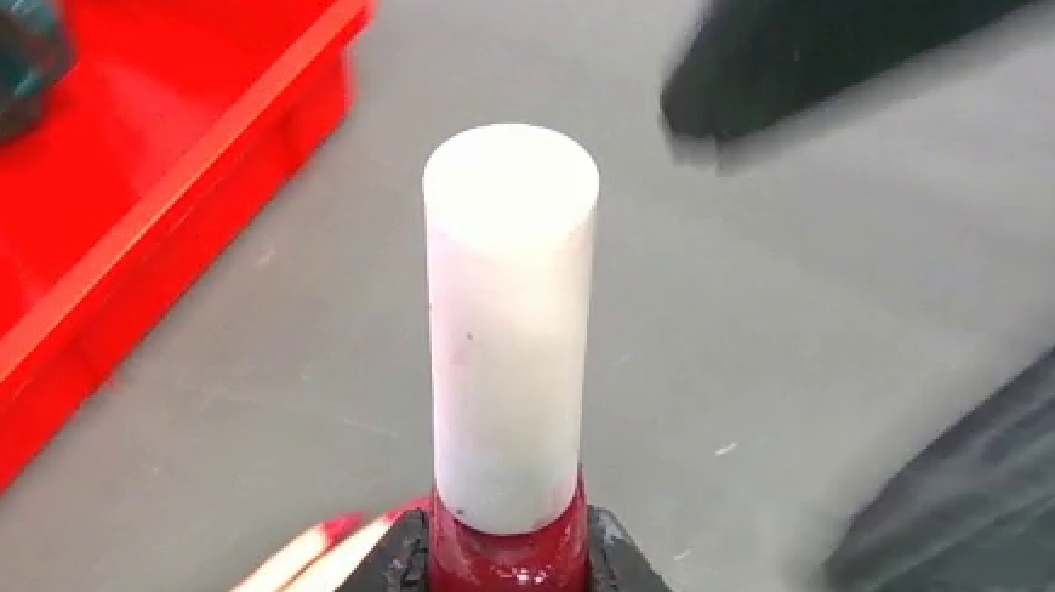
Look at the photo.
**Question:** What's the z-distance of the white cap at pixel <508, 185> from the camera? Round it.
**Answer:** That's 8 centimeters.

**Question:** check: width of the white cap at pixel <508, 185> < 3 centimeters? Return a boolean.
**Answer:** True

